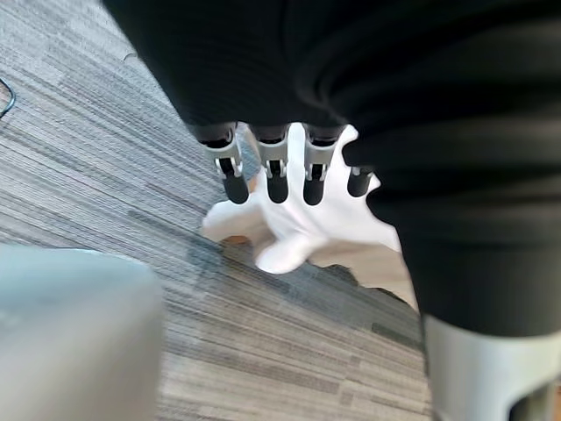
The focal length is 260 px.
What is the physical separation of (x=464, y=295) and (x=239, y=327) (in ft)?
1.942

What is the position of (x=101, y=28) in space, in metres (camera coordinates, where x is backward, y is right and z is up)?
(-0.533, -0.377, 0.384)

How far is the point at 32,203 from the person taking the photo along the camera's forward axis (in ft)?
1.481

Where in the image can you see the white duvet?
[301, 241]

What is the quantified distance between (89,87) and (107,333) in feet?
1.809

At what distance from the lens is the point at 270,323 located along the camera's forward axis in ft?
2.029

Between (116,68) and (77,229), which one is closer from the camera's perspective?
(77,229)

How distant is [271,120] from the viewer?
8.3cm

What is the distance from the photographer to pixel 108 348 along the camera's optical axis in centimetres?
15.3

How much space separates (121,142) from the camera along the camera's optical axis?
0.522 meters

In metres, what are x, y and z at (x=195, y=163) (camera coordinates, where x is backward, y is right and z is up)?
(-0.579, -0.203, 0.120)

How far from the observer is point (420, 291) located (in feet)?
0.218

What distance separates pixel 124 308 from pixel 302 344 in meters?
0.557

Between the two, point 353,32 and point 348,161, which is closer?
point 353,32

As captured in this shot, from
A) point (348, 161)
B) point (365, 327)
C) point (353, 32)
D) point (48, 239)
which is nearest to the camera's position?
point (353, 32)

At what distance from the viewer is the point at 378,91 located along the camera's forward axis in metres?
0.051

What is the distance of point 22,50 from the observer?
46.8 cm

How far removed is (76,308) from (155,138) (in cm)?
48.7
